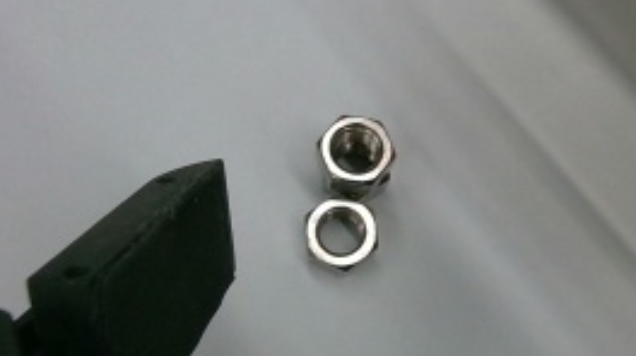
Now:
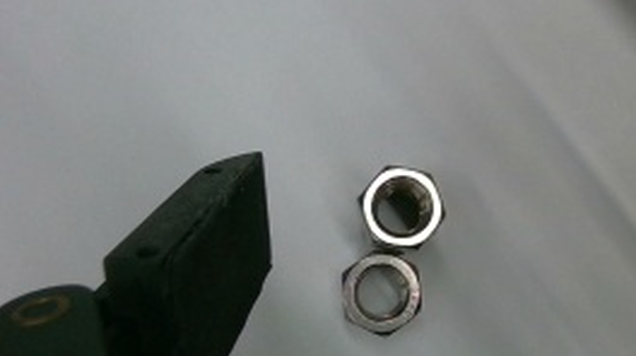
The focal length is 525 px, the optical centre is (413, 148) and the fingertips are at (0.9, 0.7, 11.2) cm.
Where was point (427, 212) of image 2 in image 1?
[379, 152]
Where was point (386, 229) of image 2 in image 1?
[343, 168]
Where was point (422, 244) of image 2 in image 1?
[376, 180]
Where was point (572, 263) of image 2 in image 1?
[513, 206]
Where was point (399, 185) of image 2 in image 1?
[353, 131]
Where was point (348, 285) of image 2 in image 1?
[309, 226]
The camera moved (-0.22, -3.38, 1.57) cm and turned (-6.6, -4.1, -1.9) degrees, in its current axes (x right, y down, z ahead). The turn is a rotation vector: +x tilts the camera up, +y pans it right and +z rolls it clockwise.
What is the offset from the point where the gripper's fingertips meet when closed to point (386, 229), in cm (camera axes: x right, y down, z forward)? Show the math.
Same point in image 1: (343, 168)
Lens distortion: small
Without the rotation = (343, 168) rotated by (6.6, 4.1, 1.9) degrees = (381, 106)
Parallax in y = 106 - 229 = -123 px
Pixels from centre = 106 - 148 = -42 px
Depth = (focal length * move down - pixels from centre * move ahead) / parallax = (525 * (-3.38) - (-42) * 1.57) / (-123) = (-1774.5 - (-65.94)) / (-123) = -1708.56 / (-123) = 13.9 cm
Right of the camera = (x - centre x) * depth / focal length = (386 - 413) * 13.9 / 525 = -0.7 cm
Down from the camera = (y - centre y) * depth / focal length = (229 - 148) * 13.9 / 525 = 2.1 cm
Offset = (right, down, depth) - fingertips = (-0.7, 2.1, 13.9) - (0.9, 0.7, 11.2) = (-1.6, 1.4, 2.7) cm
Between the fingers? no
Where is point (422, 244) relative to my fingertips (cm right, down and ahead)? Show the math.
Same point in image 1: (376, 180)
Lens distortion: small
Without the rotation = (376, 180) rotated by (6.6, 4.1, 1.9) degrees = (414, 119)
Parallax in y = 119 - 244 = -125 px
Pixels from centre = 119 - 148 = -29 px
Depth = (focal length * move down - pixels from centre * move ahead) / parallax = (525 * (-3.38) - (-29) * 1.57) / (-125) = (-1774.5 - (-45.53)) / (-125) = -1728.97 / (-125) = 13.8 cm
Right of the camera = (x - centre x) * depth / focal length = (422 - 413) * 13.8 / 525 = 0.2 cm
Down from the camera = (y - centre y) * depth / focal length = (244 - 148) * 13.8 / 525 = 2.5 cm
Offset = (right, down, depth) - fingertips = (0.2, 2.5, 13.8) - (0.9, 0.7, 11.2) = (-0.7, 1.8, 2.6) cm
Between the fingers? no
